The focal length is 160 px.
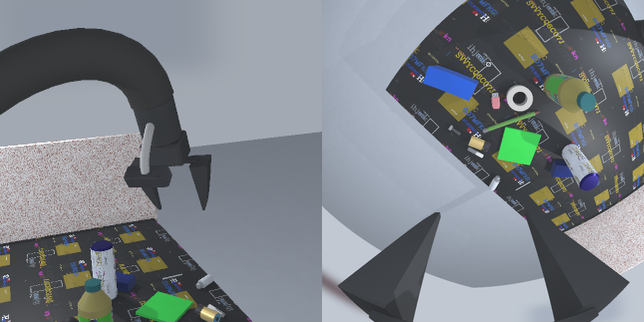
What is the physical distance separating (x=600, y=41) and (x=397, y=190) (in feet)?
6.11

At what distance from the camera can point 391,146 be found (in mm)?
1196

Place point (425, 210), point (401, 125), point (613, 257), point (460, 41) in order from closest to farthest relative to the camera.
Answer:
point (460, 41) < point (613, 257) < point (401, 125) < point (425, 210)

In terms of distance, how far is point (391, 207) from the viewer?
1735mm

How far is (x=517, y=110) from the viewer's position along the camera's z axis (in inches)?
12.91

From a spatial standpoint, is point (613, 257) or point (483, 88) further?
point (613, 257)

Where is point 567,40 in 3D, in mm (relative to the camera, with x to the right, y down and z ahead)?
(188, -262, 238)

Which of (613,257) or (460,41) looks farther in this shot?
(613,257)

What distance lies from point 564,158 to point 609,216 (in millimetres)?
460

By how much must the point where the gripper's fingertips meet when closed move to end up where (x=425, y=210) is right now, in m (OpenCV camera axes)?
(-0.651, 0.514, 1.521)

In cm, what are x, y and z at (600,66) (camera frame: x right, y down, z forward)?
(28.3, -22.6, 25.6)

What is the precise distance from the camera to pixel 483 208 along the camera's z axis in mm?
1560

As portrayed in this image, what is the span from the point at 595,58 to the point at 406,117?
115.6 centimetres

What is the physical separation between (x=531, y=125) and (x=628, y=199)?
2.021 ft

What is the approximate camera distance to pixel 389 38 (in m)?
0.69

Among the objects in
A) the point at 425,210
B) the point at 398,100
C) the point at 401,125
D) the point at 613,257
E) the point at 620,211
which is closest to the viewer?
the point at 398,100

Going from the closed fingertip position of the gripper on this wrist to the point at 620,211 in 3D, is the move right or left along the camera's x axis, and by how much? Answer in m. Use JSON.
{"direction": "right", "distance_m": 0.612}

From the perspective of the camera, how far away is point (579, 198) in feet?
1.66

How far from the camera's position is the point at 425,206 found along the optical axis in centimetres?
161.5

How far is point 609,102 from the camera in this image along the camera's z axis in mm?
302

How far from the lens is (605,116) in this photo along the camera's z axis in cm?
32.7

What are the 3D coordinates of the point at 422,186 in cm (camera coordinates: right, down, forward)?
(-58.6, 24.6, 143.6)

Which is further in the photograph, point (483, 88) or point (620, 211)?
point (620, 211)

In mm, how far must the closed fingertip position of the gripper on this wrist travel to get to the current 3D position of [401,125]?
1174

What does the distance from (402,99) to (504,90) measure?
25.3 centimetres

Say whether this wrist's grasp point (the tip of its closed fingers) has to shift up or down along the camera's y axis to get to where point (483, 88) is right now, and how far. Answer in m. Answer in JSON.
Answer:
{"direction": "up", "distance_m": 0.211}

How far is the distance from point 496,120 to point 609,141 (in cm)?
35.2
